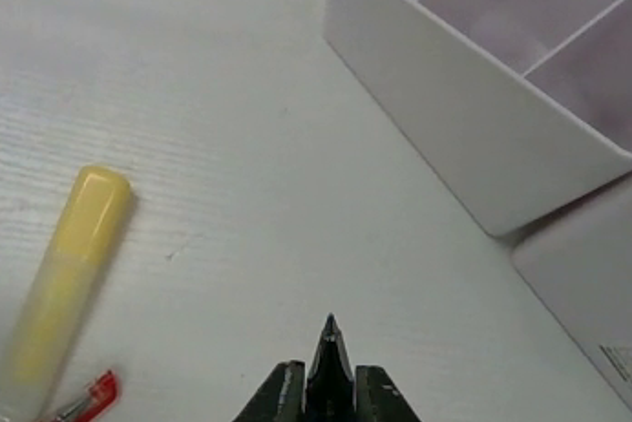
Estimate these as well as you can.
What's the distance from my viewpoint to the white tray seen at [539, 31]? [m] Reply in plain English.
Measured from the camera, the white tray seen at [539, 31] is 0.355m away.

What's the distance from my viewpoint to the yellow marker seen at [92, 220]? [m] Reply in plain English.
Measured from the camera, the yellow marker seen at [92, 220] is 0.316m away.

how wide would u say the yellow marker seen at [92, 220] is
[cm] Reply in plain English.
The yellow marker seen at [92, 220] measures 2.4cm across.

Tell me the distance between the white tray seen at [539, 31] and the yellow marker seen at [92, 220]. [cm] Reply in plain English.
The straight-line distance between the white tray seen at [539, 31] and the yellow marker seen at [92, 220] is 23.3cm.

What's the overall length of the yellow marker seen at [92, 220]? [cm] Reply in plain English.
The real-world length of the yellow marker seen at [92, 220] comes to approximately 11.6cm.

